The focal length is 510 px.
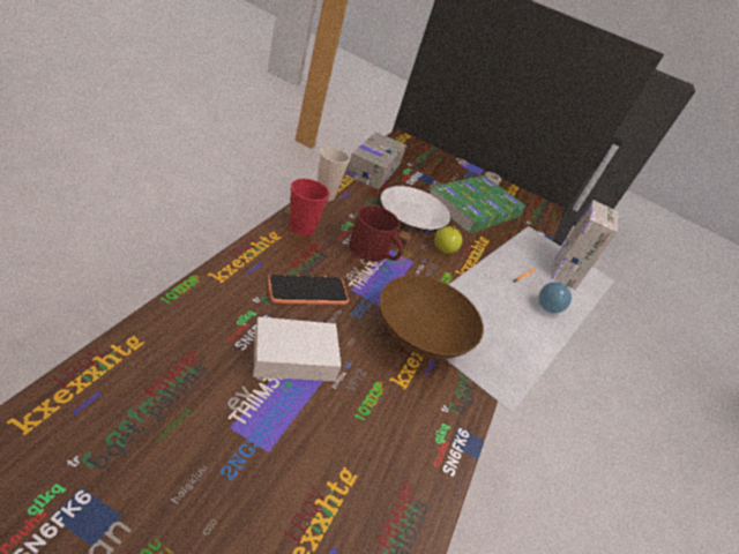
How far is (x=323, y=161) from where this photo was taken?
1111mm

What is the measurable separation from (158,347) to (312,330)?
0.749 ft

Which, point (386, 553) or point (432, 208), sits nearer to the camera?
point (386, 553)

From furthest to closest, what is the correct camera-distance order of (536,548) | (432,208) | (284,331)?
1. (536,548)
2. (432,208)
3. (284,331)

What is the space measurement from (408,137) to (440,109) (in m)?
0.129

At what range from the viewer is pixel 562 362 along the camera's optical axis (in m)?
2.371

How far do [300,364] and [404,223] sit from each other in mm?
532

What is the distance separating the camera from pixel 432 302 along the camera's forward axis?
0.975 metres

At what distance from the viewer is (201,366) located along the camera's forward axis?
2.460 feet

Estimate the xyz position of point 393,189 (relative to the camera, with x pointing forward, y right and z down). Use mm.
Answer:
(1258, 58, -215)

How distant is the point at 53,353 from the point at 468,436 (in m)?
1.502

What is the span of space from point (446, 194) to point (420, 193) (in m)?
0.064

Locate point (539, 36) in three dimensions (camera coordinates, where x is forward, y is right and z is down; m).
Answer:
(1.309, 0.437, -0.617)

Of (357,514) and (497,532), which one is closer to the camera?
(357,514)

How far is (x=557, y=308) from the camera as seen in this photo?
1052 mm

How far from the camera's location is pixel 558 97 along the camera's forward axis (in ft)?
4.467

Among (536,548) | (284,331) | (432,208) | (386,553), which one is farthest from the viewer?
(536,548)

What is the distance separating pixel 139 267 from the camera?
2.087m

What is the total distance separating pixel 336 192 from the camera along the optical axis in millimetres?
1179

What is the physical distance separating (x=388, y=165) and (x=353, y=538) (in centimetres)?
87.6

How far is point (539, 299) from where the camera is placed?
107.3 centimetres

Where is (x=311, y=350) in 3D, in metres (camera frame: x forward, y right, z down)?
(0.780, -0.089, 0.112)

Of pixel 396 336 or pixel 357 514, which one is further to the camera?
pixel 396 336
